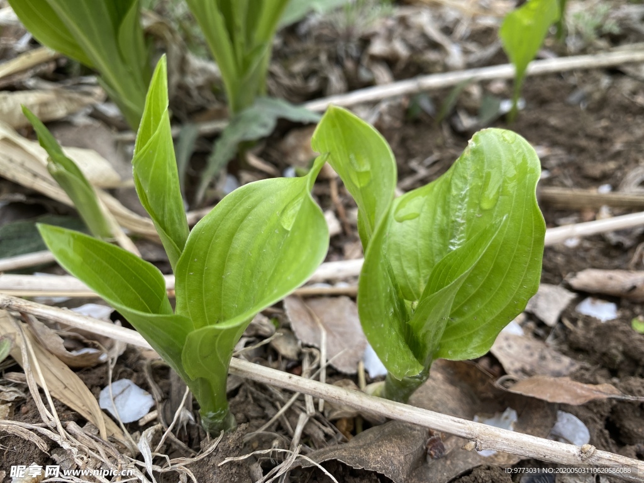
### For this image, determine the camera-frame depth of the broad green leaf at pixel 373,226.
About 19.6 cm

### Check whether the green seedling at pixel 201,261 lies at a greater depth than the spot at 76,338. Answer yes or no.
No

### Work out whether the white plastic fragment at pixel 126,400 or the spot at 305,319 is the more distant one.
The spot at 305,319

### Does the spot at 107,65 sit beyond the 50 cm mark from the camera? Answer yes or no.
No

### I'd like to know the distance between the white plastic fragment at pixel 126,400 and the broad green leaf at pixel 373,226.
About 12.1 cm

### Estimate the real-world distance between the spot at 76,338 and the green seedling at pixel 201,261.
About 8.8 cm

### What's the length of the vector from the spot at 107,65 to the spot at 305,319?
About 15.8 cm

